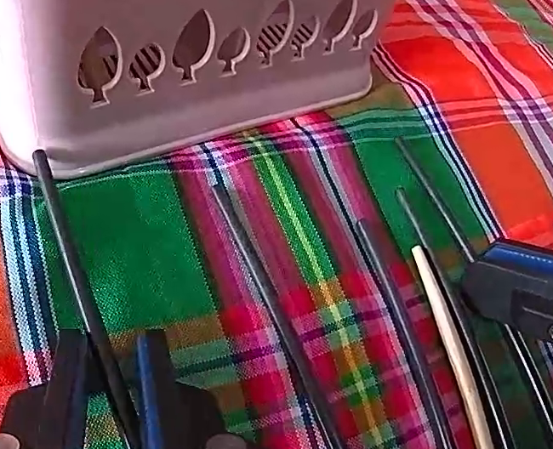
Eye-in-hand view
1. Which of pixel (391, 78) and pixel (71, 342) is at the greater distance from the camera?
Pixel (391, 78)
2. Pixel (255, 131): less than 9 centimetres from camera?
Nope
3. From where this photo was taken, how far away is pixel (516, 122) in cm? A rough figure will do.
Approx. 23 centimetres
4. How much extra depth does pixel (208, 58) have over pixel (266, 434) in cm? A rough figure will do.
Approx. 2 centimetres
5. does the camera sit more than 20 centimetres from pixel (200, 112)
Nope
